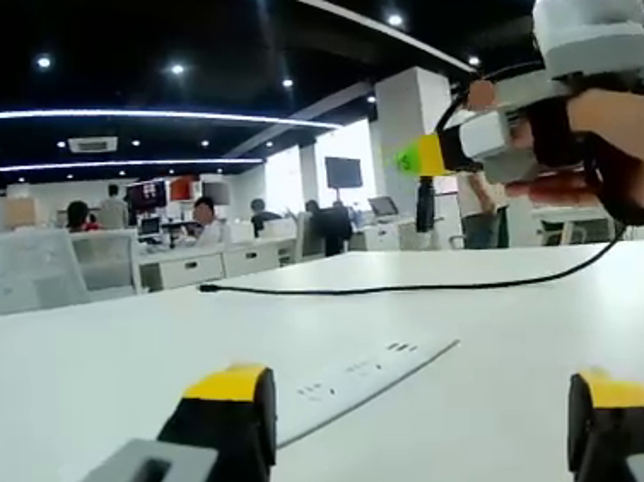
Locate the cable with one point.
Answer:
(417, 288)

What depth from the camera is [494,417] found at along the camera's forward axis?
15.4 cm

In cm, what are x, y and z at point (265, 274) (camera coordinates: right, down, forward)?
(-13.0, 7.6, 81.7)

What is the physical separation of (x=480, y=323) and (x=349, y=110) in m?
6.063

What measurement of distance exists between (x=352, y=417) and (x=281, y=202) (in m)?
6.287

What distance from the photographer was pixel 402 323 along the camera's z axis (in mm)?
341

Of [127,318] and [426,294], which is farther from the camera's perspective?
[127,318]

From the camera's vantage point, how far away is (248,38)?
3.489m

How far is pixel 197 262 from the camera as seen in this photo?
6.810 ft

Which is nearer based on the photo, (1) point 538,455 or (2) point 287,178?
(1) point 538,455

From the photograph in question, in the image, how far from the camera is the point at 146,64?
359.4 centimetres

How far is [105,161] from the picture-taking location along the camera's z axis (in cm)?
561.6

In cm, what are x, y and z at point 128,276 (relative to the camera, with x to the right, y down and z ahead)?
(-108.5, 21.5, 178.8)

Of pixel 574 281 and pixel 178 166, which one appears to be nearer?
pixel 574 281

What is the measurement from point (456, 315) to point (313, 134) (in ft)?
19.977

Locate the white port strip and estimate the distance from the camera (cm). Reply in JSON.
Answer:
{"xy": [354, 371], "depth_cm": 24.7}

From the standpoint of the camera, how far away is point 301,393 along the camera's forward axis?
22.4 centimetres

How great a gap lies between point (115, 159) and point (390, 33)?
205.44 inches

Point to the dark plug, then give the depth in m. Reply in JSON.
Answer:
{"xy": [426, 207], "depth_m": 0.253}

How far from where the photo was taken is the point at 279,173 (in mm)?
6358
